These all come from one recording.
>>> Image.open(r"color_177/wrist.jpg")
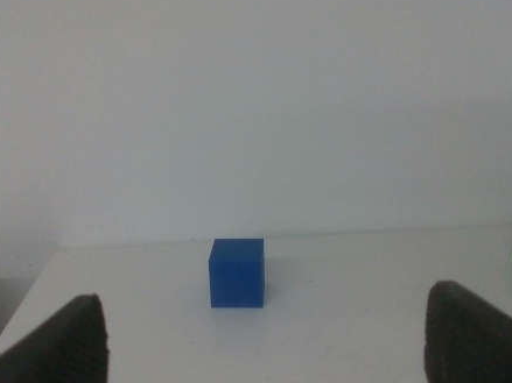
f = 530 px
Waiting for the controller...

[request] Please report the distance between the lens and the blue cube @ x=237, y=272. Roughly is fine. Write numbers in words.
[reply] five hundred two millimetres
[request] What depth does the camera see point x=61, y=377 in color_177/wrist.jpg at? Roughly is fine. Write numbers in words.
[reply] ninety-five millimetres
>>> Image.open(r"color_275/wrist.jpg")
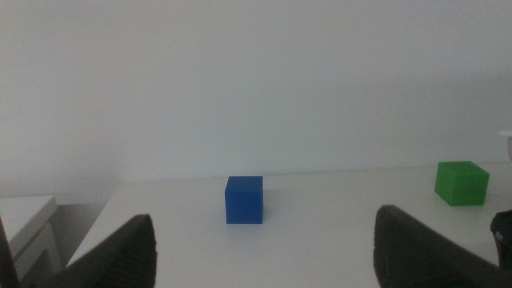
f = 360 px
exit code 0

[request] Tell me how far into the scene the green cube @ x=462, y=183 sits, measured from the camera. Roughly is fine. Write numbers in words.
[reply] five hundred twenty-nine millimetres
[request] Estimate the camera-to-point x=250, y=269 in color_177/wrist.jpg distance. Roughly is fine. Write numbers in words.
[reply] four hundred ninety-nine millimetres
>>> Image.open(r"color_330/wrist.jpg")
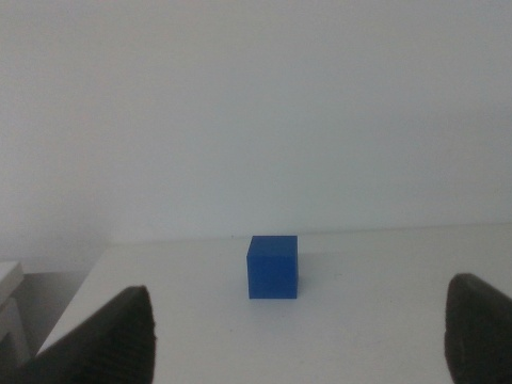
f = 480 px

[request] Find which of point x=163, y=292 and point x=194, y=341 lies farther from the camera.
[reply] point x=163, y=292
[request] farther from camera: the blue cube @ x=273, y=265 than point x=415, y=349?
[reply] yes
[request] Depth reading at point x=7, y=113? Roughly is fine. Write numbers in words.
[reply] six hundred twenty-five millimetres
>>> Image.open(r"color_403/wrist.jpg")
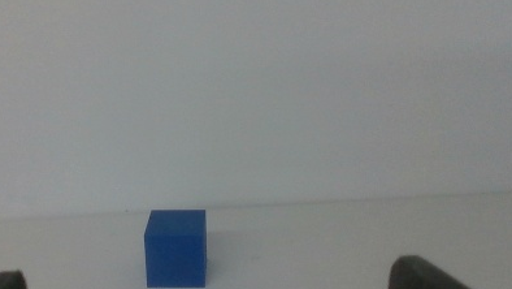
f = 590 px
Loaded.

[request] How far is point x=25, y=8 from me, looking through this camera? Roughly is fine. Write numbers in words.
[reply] five hundred seventy-four millimetres
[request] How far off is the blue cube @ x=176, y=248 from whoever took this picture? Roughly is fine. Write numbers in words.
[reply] four hundred ninety-five millimetres
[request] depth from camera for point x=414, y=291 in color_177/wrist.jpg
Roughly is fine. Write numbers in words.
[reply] five hundred thirty-nine millimetres
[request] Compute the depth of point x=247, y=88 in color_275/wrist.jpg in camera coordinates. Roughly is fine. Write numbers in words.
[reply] six hundred seventeen millimetres
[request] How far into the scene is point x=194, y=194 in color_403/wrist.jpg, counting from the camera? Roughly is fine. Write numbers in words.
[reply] six hundred sixty-two millimetres
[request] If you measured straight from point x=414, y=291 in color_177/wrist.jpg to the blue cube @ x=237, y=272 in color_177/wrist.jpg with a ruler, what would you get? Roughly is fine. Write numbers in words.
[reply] one hundred eighty-four millimetres
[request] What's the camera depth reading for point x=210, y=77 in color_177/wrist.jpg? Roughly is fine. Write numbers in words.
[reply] six hundred three millimetres
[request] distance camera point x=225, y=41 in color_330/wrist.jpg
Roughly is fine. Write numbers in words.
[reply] five hundred eighty-eight millimetres
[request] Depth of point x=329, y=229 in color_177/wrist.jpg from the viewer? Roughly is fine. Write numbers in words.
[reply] six hundred seventy-three millimetres
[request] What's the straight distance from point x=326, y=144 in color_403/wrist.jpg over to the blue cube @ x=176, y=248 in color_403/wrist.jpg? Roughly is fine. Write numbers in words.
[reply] two hundred forty millimetres
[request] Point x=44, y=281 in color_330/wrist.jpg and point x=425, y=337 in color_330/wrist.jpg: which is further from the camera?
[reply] point x=44, y=281 in color_330/wrist.jpg
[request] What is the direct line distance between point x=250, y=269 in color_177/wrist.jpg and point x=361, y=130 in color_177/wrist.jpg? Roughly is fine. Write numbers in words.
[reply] two hundred thirty-eight millimetres
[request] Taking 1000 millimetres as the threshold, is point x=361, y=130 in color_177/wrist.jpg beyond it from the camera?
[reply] no
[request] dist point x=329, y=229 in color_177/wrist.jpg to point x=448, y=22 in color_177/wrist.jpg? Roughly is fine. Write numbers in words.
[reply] two hundred seventy-nine millimetres
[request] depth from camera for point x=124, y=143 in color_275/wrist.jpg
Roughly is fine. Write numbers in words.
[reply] six hundred forty-two millimetres
